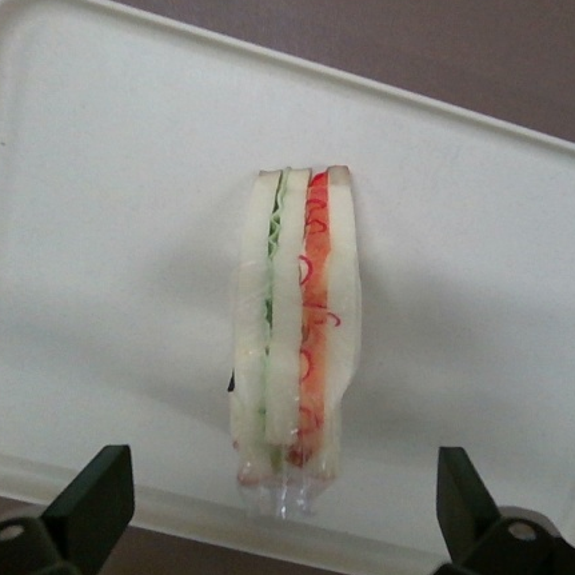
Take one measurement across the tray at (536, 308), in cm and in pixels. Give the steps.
Actual size ≈ 27.1 cm
Opposite edges: (224, 546), (367, 80)
Size in the image = √((367 − 224)² + (546 − 80)²) = 487 px
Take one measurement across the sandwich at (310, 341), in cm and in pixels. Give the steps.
Actual size ≈ 5.0 cm
Opposite edges: (234, 337), (359, 344)
Size in the image = √((359 − 234)² + (344 − 337)²) = 125 px
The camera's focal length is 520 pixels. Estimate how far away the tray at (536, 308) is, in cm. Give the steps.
Depth = focal length × actual size / size in the image = 520 × 27.1 / 487 = 28.9 cm
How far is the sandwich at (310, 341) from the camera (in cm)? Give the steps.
Depth = focal length × actual size / size in the image = 520 × 5.0 / 125 = 20.8 cm
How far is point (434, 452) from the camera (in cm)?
30.0
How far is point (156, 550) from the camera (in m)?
0.313
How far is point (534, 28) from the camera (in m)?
0.251
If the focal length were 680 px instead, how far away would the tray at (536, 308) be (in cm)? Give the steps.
Depth = focal length × actual size / size in the image = 680 × 27.1 / 487 = 37.8 cm
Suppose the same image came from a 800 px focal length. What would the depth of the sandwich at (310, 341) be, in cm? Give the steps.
Depth = focal length × actual size / size in the image = 800 × 5.0 / 125 = 32.0 cm
